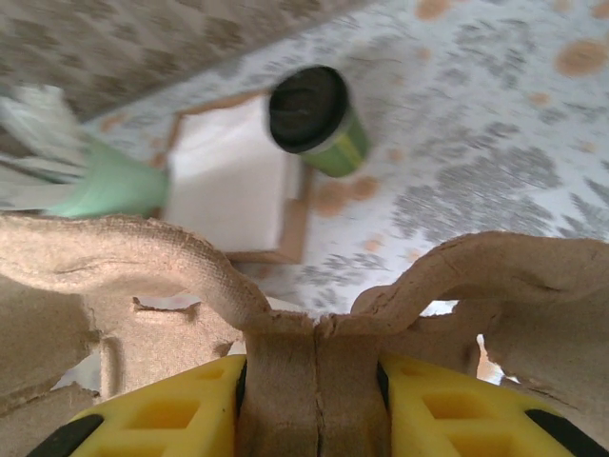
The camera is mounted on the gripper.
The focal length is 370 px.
From the look of it, the pulp carrier seen at (114,257) is 7 centimeters from the camera.
From the look of it, the point at (480,296) is 9 centimeters from the camera.
From the look of it, the point at (546,176) is 34 centimeters from the camera.
From the look of it, the point at (202,101) is 61 centimeters from the camera.
From the look of it, the point at (314,362) is 7 centimeters from the camera.
From the look of it, the point at (101,239) is 7 centimeters from the camera.
